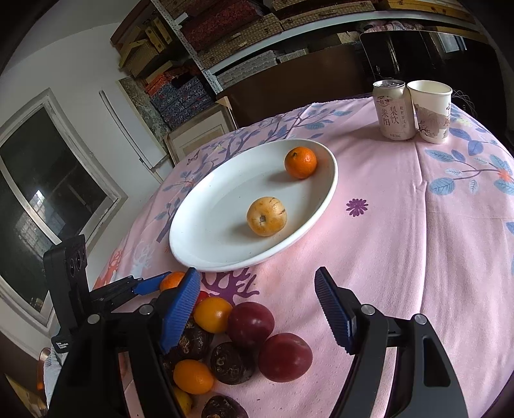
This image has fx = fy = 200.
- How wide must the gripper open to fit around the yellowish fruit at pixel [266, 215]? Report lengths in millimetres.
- About 44 millimetres across.
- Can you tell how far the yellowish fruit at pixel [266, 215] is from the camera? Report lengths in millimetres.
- Somewhere near 215 millimetres.
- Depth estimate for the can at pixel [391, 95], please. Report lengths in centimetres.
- The camera is 18.8 centimetres from the can at pixel [391, 95].
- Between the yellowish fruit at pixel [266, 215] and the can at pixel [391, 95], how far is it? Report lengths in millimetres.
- ~247 millimetres
